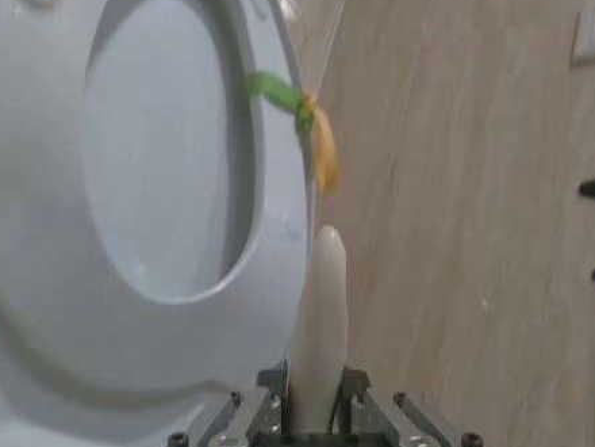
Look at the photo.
In this image, which is closer: pixel column 22, row 398 or pixel column 487, row 268?
Answer:
Pixel column 22, row 398
Can you tell how far pixel column 501, row 439 is from the camera?
Answer:
623 mm
Does the camera see pixel column 41, row 263 from a shorter distance than pixel column 441, row 374?
Answer:
Yep
How far into the scene is pixel column 315, row 420, counting from the camera?
Answer:
187 mm
How far into the scene is pixel column 456, row 317, counting from the camera?
Answer:
723 mm
Measure how far pixel column 487, row 268 and pixel column 315, row 420 are from each other.
Answer:
613 mm
